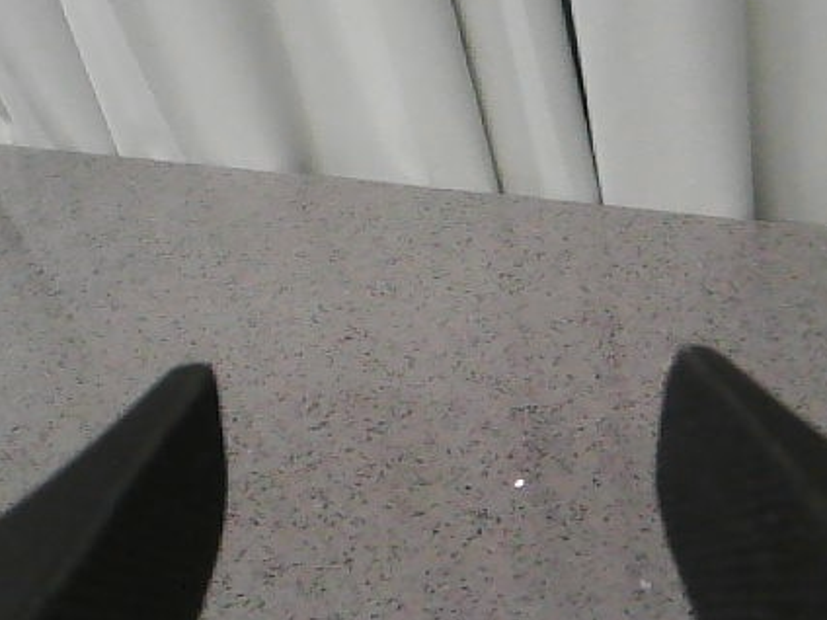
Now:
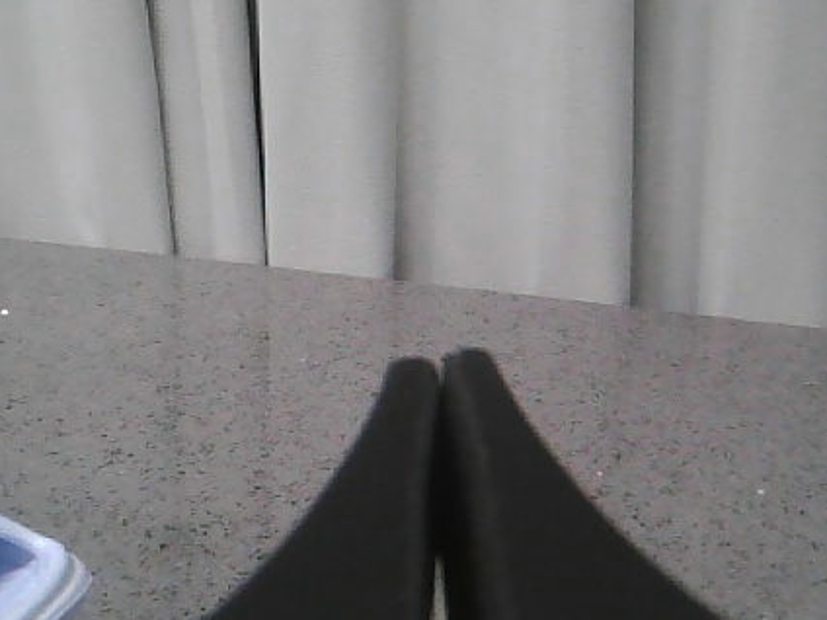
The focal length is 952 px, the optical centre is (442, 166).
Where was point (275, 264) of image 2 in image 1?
[612, 202]
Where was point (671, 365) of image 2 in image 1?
out of view
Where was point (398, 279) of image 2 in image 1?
[761, 214]
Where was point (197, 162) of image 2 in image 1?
[512, 96]
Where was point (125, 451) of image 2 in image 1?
[490, 513]
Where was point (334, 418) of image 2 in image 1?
hidden
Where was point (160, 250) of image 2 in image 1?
[488, 188]
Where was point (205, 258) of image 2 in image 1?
[537, 196]
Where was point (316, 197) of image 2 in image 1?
[653, 132]
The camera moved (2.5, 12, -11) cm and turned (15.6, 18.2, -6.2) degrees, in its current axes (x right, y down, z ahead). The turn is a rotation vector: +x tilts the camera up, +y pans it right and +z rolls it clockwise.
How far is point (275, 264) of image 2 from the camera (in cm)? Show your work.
Match in image 1: (612, 202)
Lens distortion: small
With the camera's turn undone = (612, 202) rotated by (-15.6, -18.2, 6.2) degrees = (287, 474)
Disparity in y = 474 - 264 = 210 px
Pixels from centre = 474 - 166 = 308 px
Depth = (focal length * move down - pixels from centre * move ahead) / disparity = (952 * 12 - 308 * (-11)) / 210 = (11424 - (-3388)) / 210 = 14812 / 210 = 70.5 cm
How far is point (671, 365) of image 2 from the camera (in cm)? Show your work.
Match in image 1: out of view, so can't triangulate
Estimated depth ~ 56.5 cm
